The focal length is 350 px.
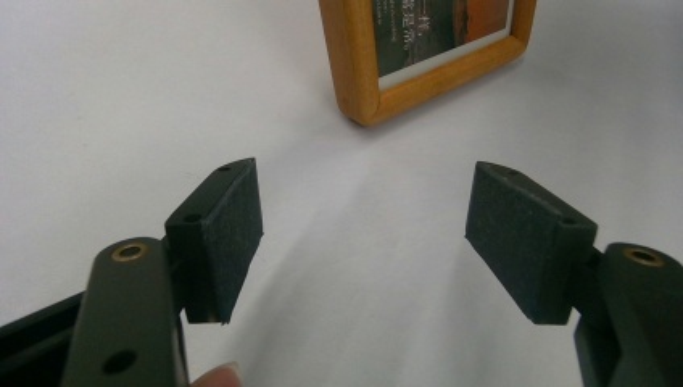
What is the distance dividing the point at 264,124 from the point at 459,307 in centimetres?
12.0

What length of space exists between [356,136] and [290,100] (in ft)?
0.133

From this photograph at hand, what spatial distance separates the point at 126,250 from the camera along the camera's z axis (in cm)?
6.9

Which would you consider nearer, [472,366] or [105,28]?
[472,366]

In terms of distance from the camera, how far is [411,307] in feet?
0.431

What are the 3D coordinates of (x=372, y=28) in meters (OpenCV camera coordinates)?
(0.013, -0.067, 0.142)

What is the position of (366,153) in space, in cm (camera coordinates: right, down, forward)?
(1.2, -1.9, 16.8)

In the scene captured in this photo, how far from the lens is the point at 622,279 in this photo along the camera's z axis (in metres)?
0.064

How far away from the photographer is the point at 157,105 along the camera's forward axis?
17.4cm

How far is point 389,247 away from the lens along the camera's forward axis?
143 mm

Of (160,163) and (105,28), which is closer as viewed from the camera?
(160,163)

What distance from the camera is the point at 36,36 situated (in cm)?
19.3

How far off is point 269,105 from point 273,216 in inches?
2.52

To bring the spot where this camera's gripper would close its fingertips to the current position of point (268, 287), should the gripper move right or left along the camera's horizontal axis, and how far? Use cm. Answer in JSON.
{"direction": "left", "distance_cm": 3.2}

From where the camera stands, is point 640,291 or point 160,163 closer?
point 640,291

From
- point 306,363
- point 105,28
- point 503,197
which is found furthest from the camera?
point 105,28

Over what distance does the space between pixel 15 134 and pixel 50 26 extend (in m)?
0.081

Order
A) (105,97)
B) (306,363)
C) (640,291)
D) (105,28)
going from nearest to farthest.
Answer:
(640,291) < (306,363) < (105,97) < (105,28)

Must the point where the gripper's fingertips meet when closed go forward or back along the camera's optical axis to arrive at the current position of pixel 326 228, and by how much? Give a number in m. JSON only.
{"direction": "forward", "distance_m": 0.038}

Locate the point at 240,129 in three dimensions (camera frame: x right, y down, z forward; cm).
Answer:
(-4.9, -3.1, 17.0)

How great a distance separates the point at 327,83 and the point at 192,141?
7.7 centimetres

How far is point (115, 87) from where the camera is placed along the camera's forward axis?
17.8cm

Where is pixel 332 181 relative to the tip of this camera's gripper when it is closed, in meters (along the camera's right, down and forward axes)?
(-0.009, -0.001, 0.051)

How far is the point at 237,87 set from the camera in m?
0.184

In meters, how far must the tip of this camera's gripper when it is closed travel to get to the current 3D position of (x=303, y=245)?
0.046

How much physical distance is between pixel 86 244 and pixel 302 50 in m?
0.145

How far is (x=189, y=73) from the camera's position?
7.35 inches
